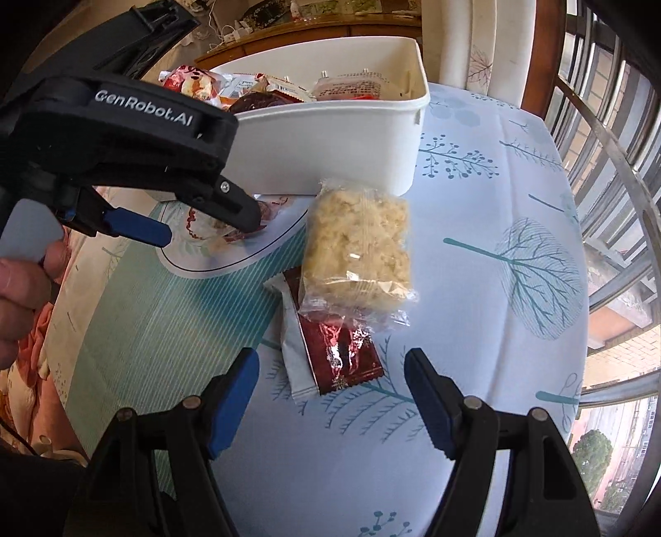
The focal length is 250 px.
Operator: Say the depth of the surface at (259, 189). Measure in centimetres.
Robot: 20.1 centimetres.
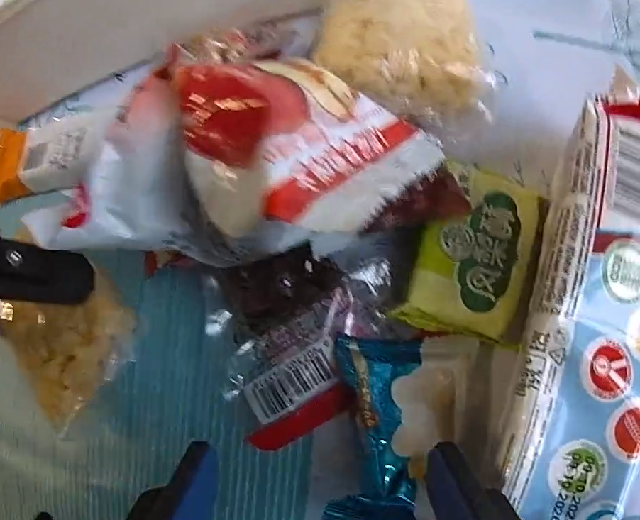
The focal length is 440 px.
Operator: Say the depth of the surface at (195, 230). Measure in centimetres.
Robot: 12.0 centimetres.
